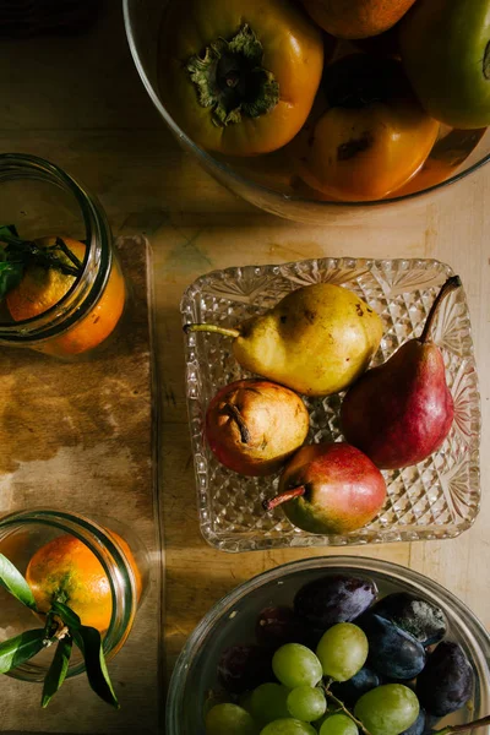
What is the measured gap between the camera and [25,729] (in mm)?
664

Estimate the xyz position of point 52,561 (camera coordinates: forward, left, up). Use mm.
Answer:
(589, 158, -159)

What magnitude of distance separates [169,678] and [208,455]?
214 mm

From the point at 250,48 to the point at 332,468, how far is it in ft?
1.03

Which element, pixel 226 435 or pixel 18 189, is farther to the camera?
pixel 18 189

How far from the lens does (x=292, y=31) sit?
0.52 m

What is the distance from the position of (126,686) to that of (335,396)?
0.33 m

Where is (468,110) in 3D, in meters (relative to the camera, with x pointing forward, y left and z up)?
(0.51, -0.16, 0.18)

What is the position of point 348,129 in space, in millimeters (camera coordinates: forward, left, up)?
(545, -78, 180)

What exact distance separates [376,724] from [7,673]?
29 centimetres

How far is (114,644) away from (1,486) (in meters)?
0.20

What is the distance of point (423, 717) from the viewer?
553 millimetres

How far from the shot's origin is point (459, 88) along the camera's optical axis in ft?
1.64

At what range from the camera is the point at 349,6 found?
0.49m

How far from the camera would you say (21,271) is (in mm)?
602

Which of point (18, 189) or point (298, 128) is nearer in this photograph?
point (298, 128)

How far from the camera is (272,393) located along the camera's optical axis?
570 millimetres

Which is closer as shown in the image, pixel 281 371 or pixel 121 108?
pixel 281 371

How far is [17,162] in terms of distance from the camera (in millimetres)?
601

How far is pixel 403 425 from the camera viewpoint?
0.57m

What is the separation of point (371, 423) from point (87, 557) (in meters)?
0.26
